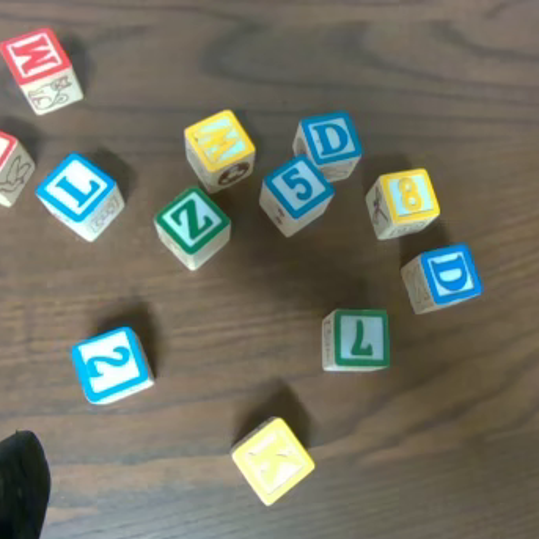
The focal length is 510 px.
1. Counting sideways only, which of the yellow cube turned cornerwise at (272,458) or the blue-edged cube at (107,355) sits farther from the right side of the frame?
The blue-edged cube
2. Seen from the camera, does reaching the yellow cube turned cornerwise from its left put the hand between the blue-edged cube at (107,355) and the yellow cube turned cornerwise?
Yes
